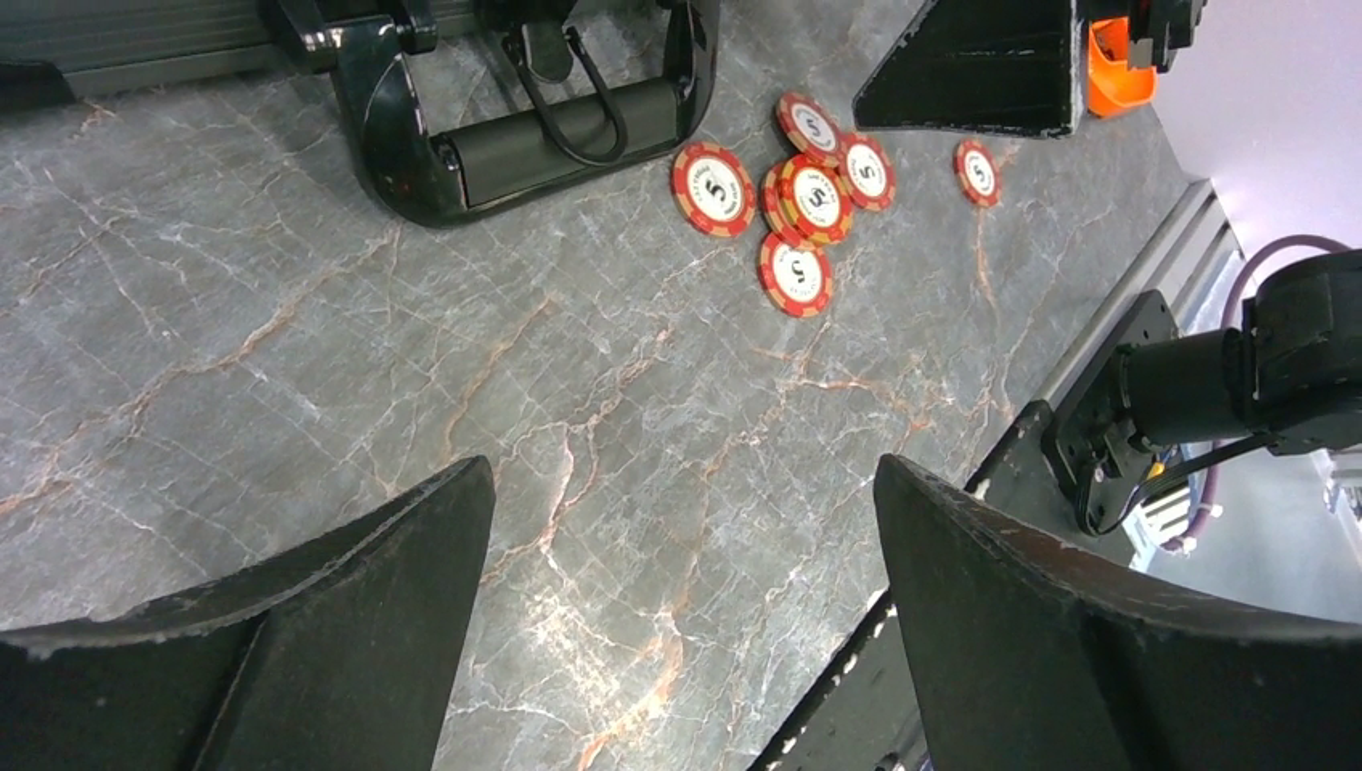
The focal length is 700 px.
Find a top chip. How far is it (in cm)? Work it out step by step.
Pixel: (810, 129)
Endpoints: (779, 98), (839, 158)
Size in the image = sqrt((839 - 779)^2 + (158 - 98)^2) = 85 px
True size ≈ 3.8 cm
Distance = focal length * true size / size in the image = 700 * 3.8 / 85 = 31.3 cm
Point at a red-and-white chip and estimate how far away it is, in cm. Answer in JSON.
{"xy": [712, 183], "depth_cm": 27.8}
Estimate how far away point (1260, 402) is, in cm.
34.7
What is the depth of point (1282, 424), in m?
0.339
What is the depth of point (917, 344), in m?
0.335
